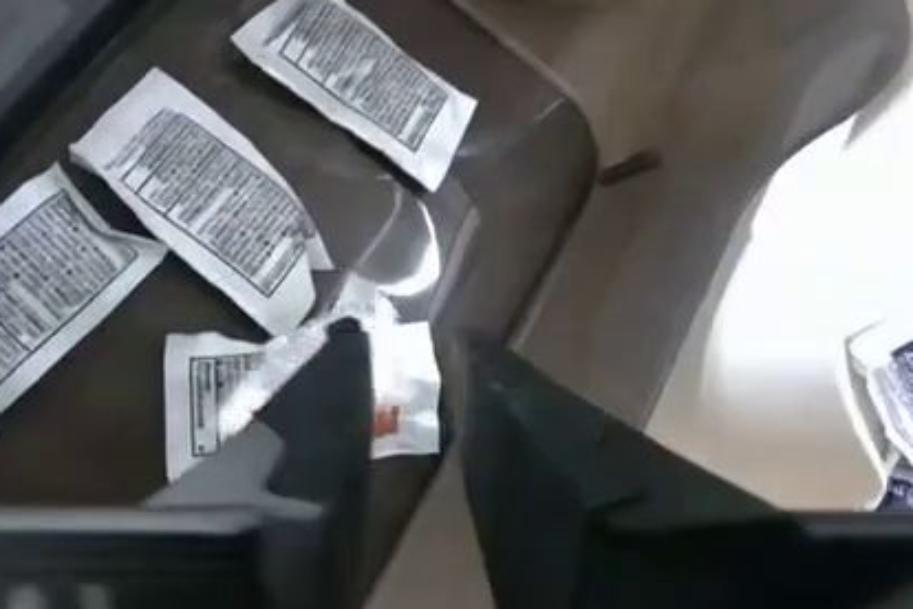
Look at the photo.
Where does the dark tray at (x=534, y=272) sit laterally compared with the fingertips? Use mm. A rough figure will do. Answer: 36 millimetres right
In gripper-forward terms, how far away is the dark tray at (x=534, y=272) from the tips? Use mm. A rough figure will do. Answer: around 80 millimetres
